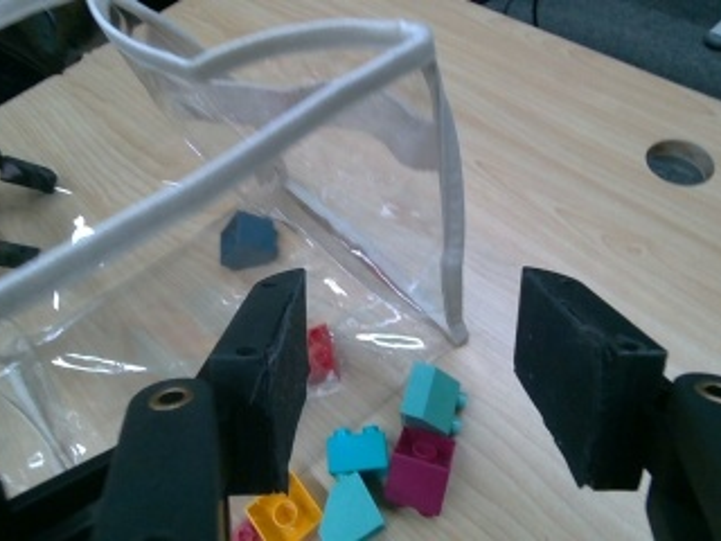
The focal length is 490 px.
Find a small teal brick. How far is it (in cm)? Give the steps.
Location: (357, 451)
Opposite edges: (327, 452), (385, 449)
Apparent size = √((385 - 327)² + (452 - 449)²) = 58 px
Physical size ≈ 3.1 cm
Depth = focal length × physical size / apparent size = 490 × 3.1 / 58 = 26.2 cm
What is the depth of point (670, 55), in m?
1.40
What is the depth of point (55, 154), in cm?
45.0
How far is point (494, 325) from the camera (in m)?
0.32
